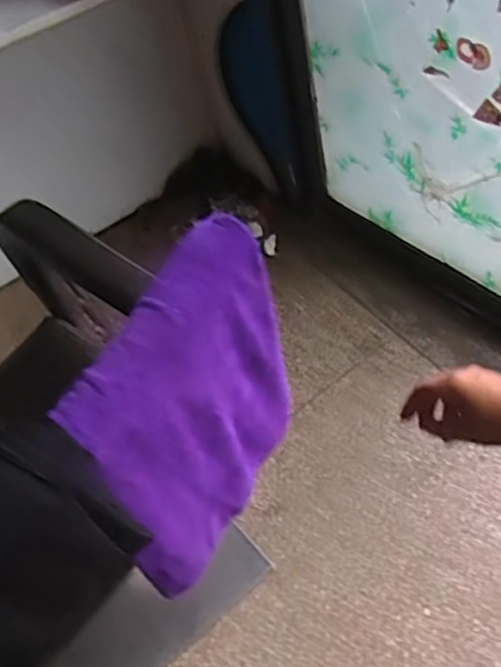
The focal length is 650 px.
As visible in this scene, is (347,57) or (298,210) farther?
(298,210)

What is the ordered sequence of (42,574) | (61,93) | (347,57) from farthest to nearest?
(61,93), (347,57), (42,574)

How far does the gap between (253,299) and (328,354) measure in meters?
0.91

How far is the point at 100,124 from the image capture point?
6.154 ft

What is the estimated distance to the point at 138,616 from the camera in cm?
127.0

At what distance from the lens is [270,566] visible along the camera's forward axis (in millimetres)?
1316

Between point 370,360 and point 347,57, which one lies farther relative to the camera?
point 370,360

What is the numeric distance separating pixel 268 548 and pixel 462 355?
0.66 m

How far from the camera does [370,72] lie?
141.4 centimetres

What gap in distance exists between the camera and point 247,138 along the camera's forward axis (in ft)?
6.44

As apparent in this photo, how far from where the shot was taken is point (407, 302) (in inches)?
64.89

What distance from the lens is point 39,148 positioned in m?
1.84

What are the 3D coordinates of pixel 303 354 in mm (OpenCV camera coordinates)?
(144, 56, 1625)

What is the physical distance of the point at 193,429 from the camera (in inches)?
28.32

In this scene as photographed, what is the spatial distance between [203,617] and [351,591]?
0.29 m

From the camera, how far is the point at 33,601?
60.3 centimetres

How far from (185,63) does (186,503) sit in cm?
137.7

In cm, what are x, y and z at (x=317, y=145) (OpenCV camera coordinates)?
(20.1, -51.9, 183.1)

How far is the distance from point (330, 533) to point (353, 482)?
12.7 centimetres

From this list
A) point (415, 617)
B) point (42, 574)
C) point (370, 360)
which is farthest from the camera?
point (370, 360)

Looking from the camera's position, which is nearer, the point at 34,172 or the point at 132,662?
the point at 132,662

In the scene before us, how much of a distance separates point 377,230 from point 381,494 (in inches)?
28.52

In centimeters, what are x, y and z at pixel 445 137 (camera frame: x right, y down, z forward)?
(42.1, -41.3, 134.9)
